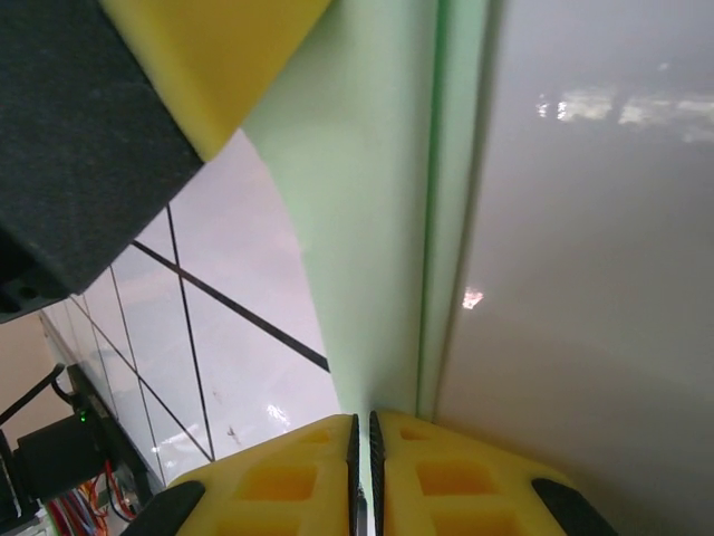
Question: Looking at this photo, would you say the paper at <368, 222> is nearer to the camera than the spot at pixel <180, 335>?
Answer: yes

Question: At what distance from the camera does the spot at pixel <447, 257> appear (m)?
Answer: 0.077m

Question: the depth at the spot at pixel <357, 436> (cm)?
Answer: 8.5cm

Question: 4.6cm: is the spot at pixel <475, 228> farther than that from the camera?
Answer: yes

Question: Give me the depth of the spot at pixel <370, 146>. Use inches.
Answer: 3.1in

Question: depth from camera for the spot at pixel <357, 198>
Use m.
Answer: 0.087m

